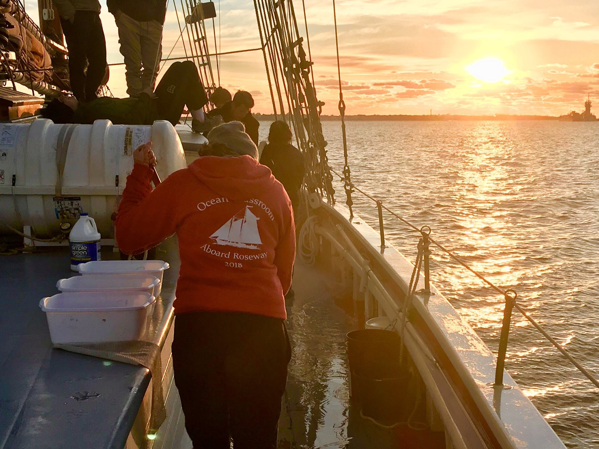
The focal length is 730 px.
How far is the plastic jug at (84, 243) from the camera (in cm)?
449.2
